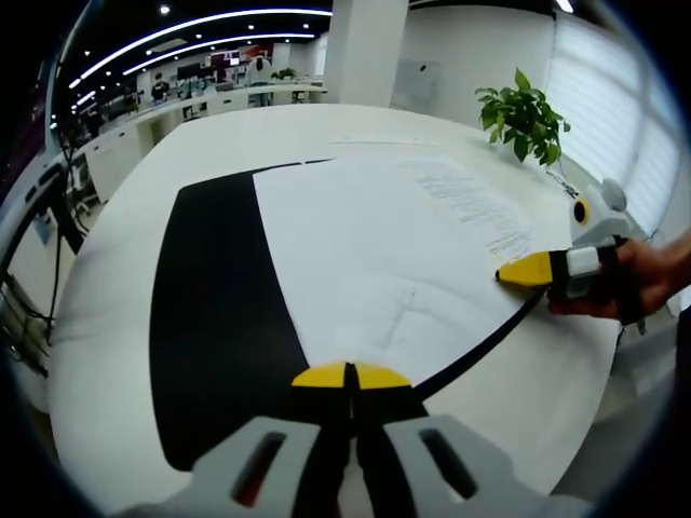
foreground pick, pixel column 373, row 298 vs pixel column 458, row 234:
pixel column 373, row 298
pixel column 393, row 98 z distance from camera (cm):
297.6
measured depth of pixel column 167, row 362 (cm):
10.3
